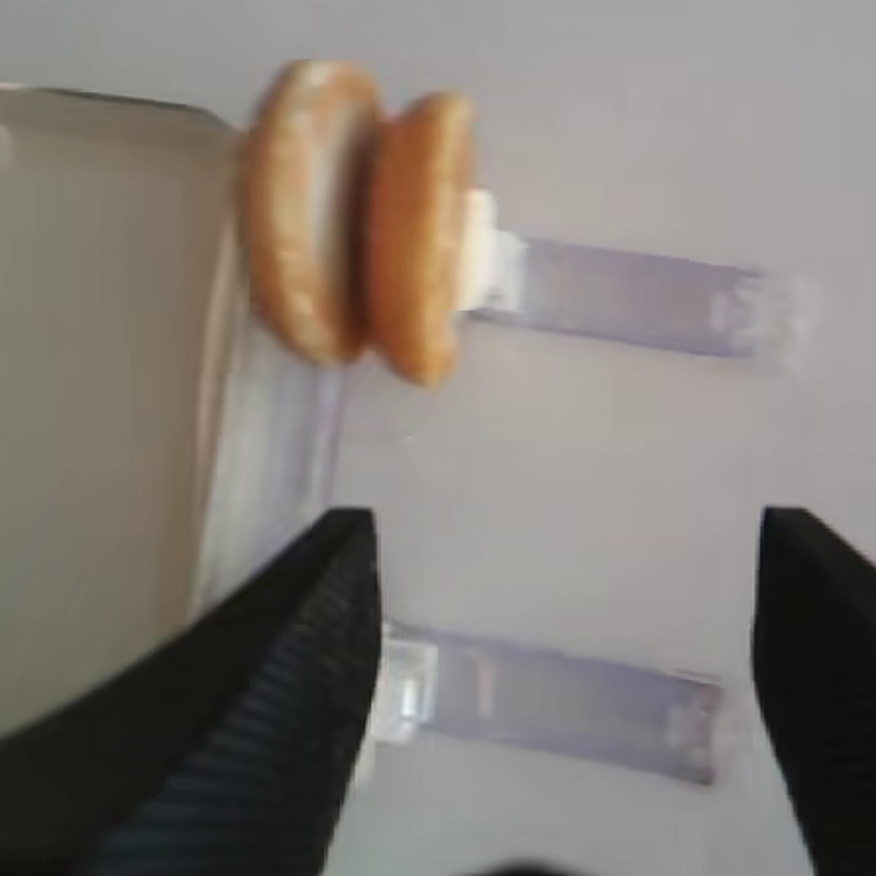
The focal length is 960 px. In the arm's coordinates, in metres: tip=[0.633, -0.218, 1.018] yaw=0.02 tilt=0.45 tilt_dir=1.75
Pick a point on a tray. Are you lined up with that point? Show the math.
Tray: pixel (54, 427)
Spot straight below the gripper: (609, 487)
Gap right in the picture ≈ -0.207 m
Gap up in the picture ≈ 0.020 m
Picture right, in the arm's axes = (cos(yaw), sin(yaw)) = (cos(0.02), sin(0.02)) = (1.000, 0.020)
Picture up, in the arm's axes = (-sin(yaw), cos(yaw)) = (-0.020, 1.000)
Move = gap right · picture right + gap up · picture up = -0.207 · (1.000, 0.020) + 0.020 · (-0.020, 1.000) = (-0.207, 0.016) m
New position = tip + move = (0.633, -0.218) + (-0.207, 0.016) = (0.426, -0.202) m
Distance to move = √((-0.207)² + 0.016²) = 0.208 m
Lined up (within 0.02 m)? 0.208 ≥ 0.02, so no
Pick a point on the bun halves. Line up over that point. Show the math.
Bun halves: pixel (358, 219)
Spot straight below the gripper: (609, 487)
Gap right in the picture ≈ -0.075 m
Gap up in the picture ≈ 0.083 m
Picture right, in the arm's axes = (cos(yaw), sin(yaw)) = (cos(0.02), sin(0.02)) = (1.000, 0.020)
Picture up, in the arm's axes = (-sin(yaw), cos(yaw)) = (-0.020, 1.000)
Move = gap right · picture right + gap up · picture up = -0.075 · (1.000, 0.020) + 0.083 · (-0.020, 1.000) = (-0.077, 0.082) m
New position = tip + move = (0.633, -0.218) + (-0.077, 0.082) = (0.556, -0.136) m
Distance to move = √((-0.077)² + 0.082²) = 0.112 m
Lined up already (within 0.02 m)? 0.112 ≥ 0.02, so no
